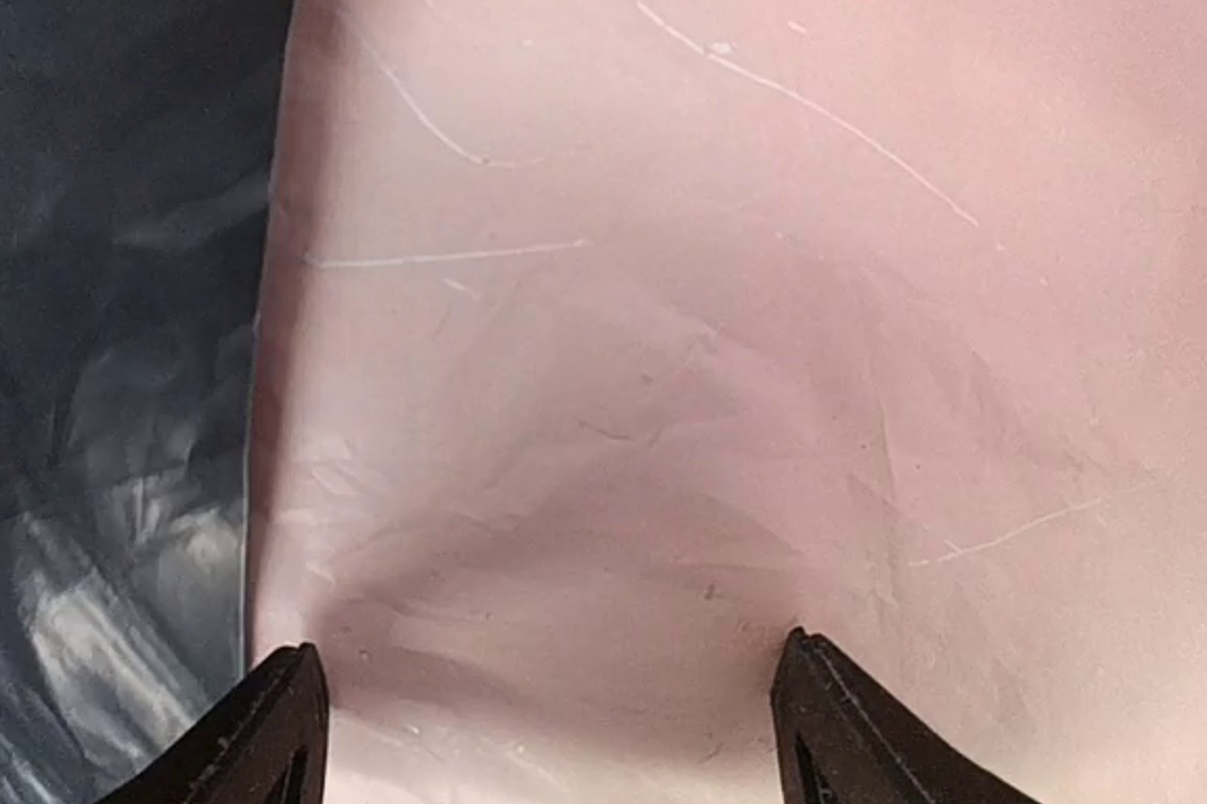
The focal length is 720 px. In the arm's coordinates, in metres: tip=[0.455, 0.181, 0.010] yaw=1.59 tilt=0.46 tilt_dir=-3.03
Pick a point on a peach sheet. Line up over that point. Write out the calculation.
Peach sheet: at (747, 239)
Spot straight below the gripper: (550, 679)
Offset right in the image: about 0.028 m
Offset up in the image: about 0.061 m
Image right, in the arm's axes = (cos(yaw), sin(yaw)) = (cos(1.59), sin(1.59)) = (-0.019, 1.000)
Image up, in the arm's axes = (-sin(yaw), cos(yaw)) = (-1.000, -0.019)
Move = offset right * image right + offset up * image up = 0.028 * (-0.019, 1.000) + 0.061 * (-1.000, -0.019) = (-0.062, 0.027) m
Goal = tip + move = (0.455, 0.181) + (-0.062, 0.027) = (0.393, 0.208) m
Length of the move = sqrt((-0.062)^2 + 0.027^2) = 0.068 m
Lined up before moving (within 0.02 m)? 0.068 >= 0.02, so no
